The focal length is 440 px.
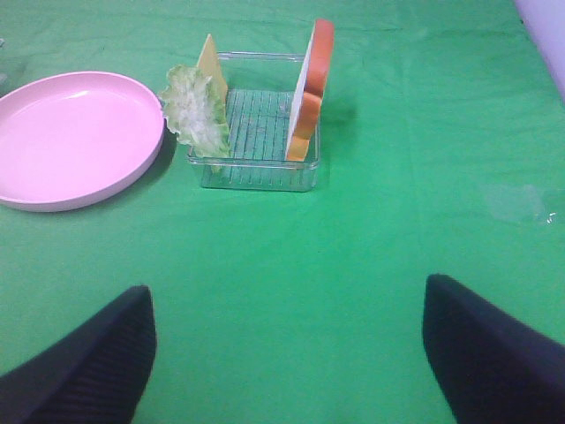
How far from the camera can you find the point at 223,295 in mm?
387

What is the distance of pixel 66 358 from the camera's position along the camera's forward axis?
0.266ft

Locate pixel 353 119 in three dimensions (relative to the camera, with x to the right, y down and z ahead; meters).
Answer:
(0.086, -0.093, 0.539)

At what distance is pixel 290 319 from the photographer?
0.373 m

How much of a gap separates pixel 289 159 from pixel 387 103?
17.2 cm

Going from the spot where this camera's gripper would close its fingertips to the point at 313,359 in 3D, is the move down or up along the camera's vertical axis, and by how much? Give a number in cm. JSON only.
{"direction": "down", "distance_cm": 9.9}

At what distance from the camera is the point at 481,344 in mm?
91

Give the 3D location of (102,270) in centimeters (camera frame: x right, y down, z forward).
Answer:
(-16.3, 6.8, 40.2)

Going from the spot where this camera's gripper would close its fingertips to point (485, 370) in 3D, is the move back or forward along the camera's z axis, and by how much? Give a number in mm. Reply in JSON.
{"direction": "back", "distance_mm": 31}

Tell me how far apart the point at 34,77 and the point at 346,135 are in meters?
0.416

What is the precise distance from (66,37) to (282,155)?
395mm

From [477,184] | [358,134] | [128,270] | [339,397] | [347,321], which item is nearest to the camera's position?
[339,397]

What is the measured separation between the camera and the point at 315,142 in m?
0.472

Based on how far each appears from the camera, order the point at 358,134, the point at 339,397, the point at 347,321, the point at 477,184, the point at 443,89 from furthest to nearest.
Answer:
the point at 443,89
the point at 358,134
the point at 477,184
the point at 347,321
the point at 339,397

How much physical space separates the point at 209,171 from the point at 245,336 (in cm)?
17.3

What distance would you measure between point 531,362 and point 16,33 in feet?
2.533

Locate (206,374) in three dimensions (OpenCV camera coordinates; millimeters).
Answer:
(-59, 139, 344)

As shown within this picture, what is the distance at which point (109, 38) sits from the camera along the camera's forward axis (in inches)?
25.56

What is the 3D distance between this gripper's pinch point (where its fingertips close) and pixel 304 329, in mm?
259

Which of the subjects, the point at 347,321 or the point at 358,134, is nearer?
the point at 347,321

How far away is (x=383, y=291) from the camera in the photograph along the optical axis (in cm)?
39.0

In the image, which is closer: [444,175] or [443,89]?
[444,175]

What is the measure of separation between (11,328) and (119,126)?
0.241m

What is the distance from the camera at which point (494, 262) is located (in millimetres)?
410

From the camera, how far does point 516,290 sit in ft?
1.287

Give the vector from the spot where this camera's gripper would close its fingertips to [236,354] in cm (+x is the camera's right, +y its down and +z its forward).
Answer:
(-3.8, 9.5, 23.3)
